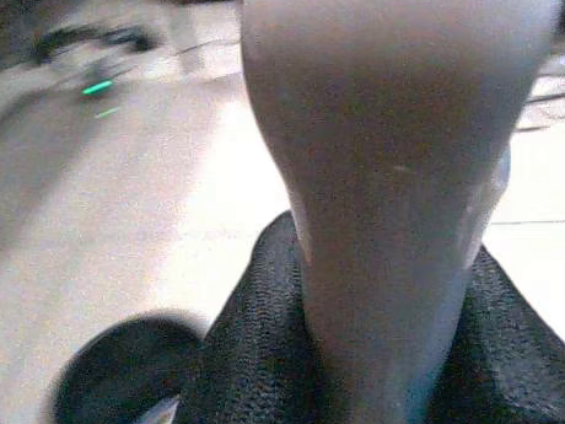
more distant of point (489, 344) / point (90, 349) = point (90, 349)
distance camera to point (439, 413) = 6.7 cm
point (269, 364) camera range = 5.8 cm
